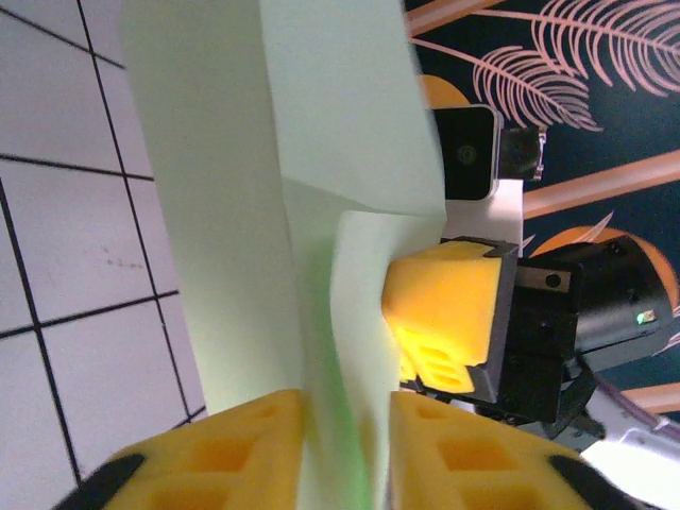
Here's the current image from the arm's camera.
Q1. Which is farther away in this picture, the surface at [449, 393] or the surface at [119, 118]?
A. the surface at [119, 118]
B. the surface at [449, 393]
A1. A. the surface at [119, 118]

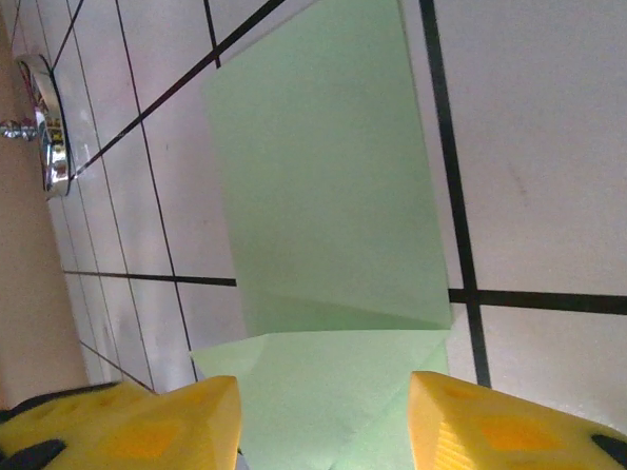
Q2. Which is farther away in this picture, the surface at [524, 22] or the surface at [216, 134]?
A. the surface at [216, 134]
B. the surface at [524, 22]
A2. A. the surface at [216, 134]

